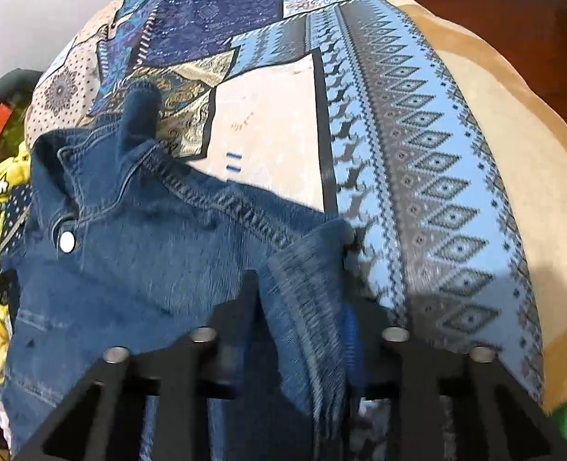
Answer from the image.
The distance of the surface at 531,291 from the surface at 409,9 is about 24.9 cm.
The distance of the surface at 226,225 from the surface at 467,179 is about 13.1 cm.
The distance of the surface at 230,30 from the surface at 111,61 is about 27.4 cm.
The photo places the surface at 119,286 at a depth of 17.5 cm.
Judging by eye, the surface at 226,225 is 16.6 cm from the camera.
Seen from the camera, the surface at 409,9 lies at a depth of 18.8 cm.
The surface at 111,61 lies at roughly 41.0 cm from the camera.
Of the surface at 467,179 and the surface at 531,291, the one farther from the camera is the surface at 467,179.
